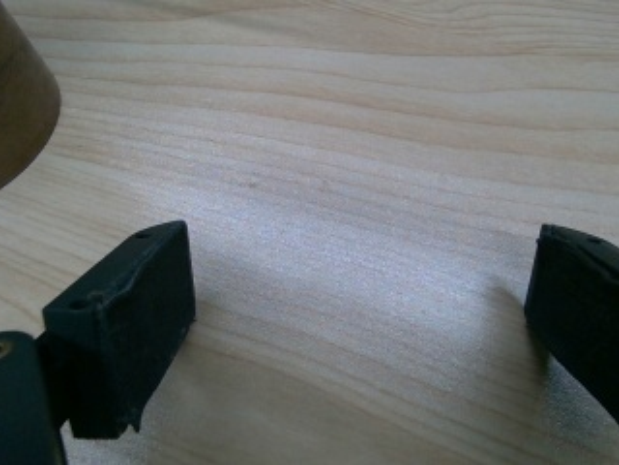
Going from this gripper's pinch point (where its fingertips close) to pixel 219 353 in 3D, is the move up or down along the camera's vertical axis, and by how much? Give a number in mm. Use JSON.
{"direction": "down", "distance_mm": 22}

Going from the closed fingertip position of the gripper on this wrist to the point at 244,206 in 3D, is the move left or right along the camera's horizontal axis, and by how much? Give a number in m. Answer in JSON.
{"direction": "left", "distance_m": 0.030}

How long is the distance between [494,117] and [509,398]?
0.268ft

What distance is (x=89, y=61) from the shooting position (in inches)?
5.62

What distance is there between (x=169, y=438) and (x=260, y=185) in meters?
0.066

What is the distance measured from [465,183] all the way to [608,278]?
54mm

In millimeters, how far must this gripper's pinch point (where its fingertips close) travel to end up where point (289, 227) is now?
20

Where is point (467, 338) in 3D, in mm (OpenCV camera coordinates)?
(37, 25, 97)

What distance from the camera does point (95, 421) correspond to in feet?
0.208

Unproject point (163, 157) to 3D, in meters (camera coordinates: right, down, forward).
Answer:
(-0.042, -0.022, 0.124)

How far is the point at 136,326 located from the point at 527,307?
0.085m

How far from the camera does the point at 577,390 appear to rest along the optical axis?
0.091 m

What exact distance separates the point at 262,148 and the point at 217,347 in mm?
58

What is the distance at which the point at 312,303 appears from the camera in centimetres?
10.3

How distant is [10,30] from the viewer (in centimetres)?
11.5

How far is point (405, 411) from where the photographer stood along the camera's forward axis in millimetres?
91

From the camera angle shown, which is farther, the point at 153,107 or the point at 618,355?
the point at 153,107

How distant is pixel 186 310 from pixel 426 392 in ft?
0.182

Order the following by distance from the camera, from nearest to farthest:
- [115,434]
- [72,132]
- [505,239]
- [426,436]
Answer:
[115,434] < [426,436] < [505,239] < [72,132]

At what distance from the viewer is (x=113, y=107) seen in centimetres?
13.3

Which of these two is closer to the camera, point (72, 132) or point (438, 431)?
point (438, 431)

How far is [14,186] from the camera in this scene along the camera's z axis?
0.121m

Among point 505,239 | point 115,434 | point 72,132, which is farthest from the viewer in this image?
point 72,132

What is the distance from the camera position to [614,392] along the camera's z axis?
0.066 meters

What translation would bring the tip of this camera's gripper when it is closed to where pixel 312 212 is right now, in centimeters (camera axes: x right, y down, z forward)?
(-1.2, -1.2, 0.2)

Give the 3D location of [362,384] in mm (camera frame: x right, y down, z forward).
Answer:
(12, 34, 94)

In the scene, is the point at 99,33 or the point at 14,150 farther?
the point at 99,33
